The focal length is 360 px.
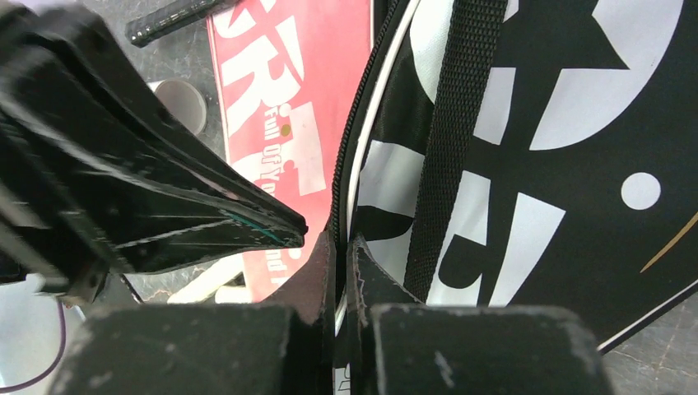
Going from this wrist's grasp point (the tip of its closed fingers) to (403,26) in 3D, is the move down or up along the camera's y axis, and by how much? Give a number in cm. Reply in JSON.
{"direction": "up", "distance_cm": 7.1}

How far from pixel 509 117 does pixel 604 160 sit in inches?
2.31

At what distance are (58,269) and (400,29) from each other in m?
0.16

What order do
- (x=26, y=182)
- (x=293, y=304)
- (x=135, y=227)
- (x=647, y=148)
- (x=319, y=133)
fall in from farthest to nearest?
(x=319, y=133)
(x=647, y=148)
(x=135, y=227)
(x=26, y=182)
(x=293, y=304)

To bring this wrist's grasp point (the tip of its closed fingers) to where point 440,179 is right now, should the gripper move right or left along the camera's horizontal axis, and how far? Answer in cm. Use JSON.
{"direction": "right", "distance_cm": 4.2}

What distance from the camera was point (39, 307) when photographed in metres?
0.64

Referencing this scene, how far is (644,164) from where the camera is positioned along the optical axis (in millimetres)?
200

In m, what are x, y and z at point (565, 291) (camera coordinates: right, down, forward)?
(0.134, 0.057, 0.216)

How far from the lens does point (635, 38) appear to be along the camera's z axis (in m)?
0.20

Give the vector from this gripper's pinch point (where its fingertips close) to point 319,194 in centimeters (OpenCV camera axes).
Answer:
(-2.1, -2.0, 14.6)

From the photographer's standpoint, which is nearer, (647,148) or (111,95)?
(111,95)

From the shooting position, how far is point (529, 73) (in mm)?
213

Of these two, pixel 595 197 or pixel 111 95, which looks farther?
pixel 595 197

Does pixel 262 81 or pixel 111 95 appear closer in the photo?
pixel 111 95

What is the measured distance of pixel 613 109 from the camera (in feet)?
0.67

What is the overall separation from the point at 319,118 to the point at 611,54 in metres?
0.20

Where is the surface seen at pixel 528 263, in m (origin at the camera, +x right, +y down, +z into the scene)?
(0.113, 0.041, 0.222)

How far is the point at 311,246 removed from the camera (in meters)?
0.30

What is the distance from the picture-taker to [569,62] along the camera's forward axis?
208mm

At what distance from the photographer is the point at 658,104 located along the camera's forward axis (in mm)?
196

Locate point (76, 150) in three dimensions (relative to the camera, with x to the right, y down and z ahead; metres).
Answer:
(-0.086, -0.015, 0.111)

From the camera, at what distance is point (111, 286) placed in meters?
0.52

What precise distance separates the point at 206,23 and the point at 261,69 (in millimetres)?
112

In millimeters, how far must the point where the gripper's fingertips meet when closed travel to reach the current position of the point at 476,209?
117

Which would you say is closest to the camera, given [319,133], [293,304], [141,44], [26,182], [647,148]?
[293,304]

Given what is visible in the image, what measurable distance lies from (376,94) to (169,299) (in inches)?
15.36

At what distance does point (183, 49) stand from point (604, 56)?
433 millimetres
